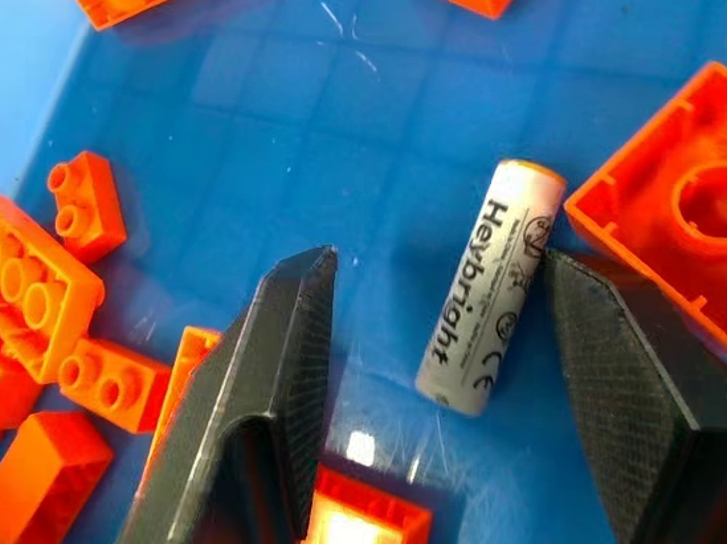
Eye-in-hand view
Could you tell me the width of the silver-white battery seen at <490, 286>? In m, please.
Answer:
0.014 m
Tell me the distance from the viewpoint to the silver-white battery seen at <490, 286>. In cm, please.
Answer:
9.9 cm
